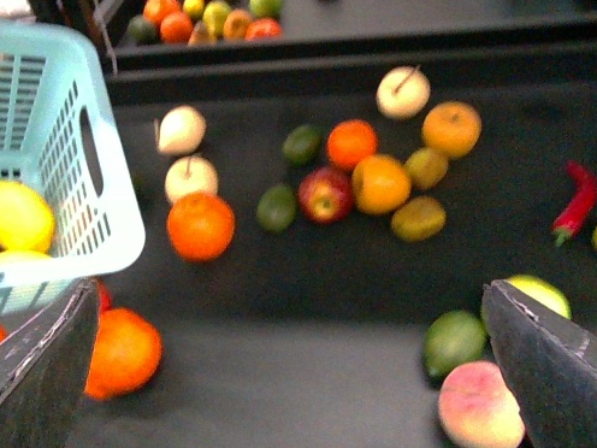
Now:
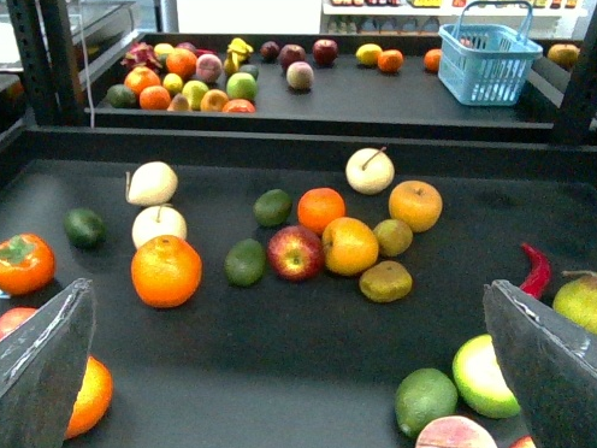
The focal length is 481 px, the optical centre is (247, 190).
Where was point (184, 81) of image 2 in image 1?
[205, 1]
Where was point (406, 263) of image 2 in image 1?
[440, 195]
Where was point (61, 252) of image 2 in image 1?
hidden
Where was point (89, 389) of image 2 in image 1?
[138, 351]
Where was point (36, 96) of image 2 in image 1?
hidden
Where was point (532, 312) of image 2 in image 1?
on the gripper
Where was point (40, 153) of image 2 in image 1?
hidden
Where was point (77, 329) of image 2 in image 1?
on the gripper
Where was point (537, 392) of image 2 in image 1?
on the gripper
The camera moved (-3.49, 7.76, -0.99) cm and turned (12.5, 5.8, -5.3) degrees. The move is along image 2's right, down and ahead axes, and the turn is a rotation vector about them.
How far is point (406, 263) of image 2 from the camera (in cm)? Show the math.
Same point in image 1: (440, 195)
Lens distortion: small
Corrected for the turn = (440, 195) rotated by (-12.5, -5.8, 5.3) degrees = (384, 316)
Parallax in y = 316 - 263 = 53 px
Pixels from centre = 316 - 190 = 126 px
Depth = (focal length · move down - pixels from centre · move ahead) / parallax = (481 · 7.76 - 126 · (-0.99)) / 53 = (3732.56 - (-124.74)) / 53 = 3857.3 / 53 = 72.8 cm
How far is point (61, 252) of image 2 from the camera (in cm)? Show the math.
Same point in image 1: hidden, so can't triangulate
Estimated depth ≈ 77.0 cm
